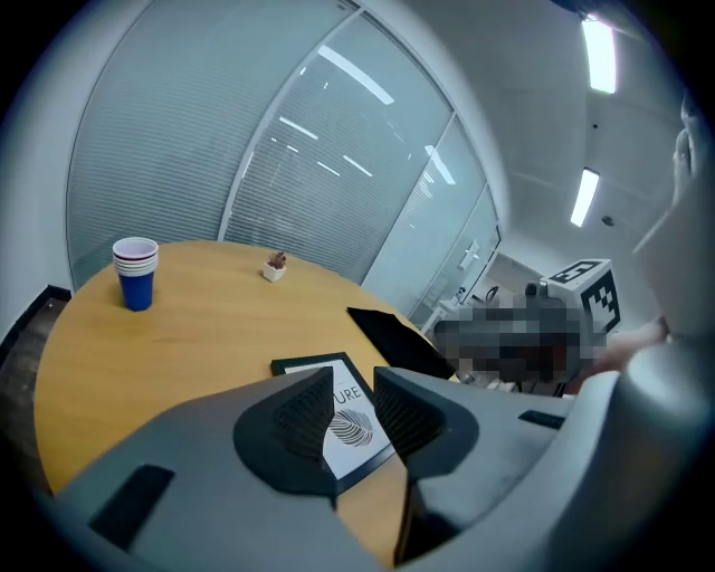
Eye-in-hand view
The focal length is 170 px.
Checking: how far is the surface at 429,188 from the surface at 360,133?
789 millimetres or so.

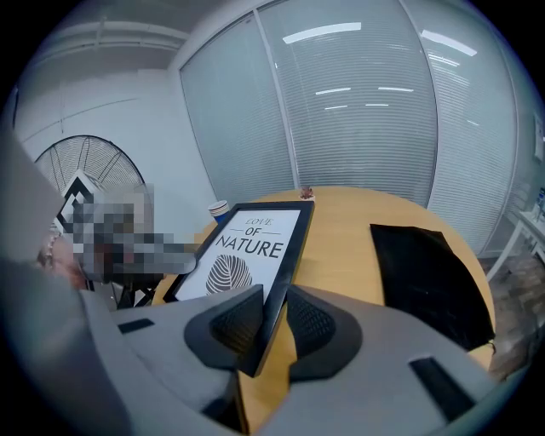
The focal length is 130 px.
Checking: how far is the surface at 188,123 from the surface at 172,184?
752 millimetres or so.

